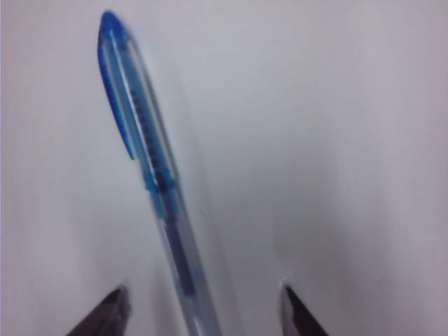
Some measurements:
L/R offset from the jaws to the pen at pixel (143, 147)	3 cm to the left
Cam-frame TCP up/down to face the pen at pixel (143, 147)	up
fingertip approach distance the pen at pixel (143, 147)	5 cm
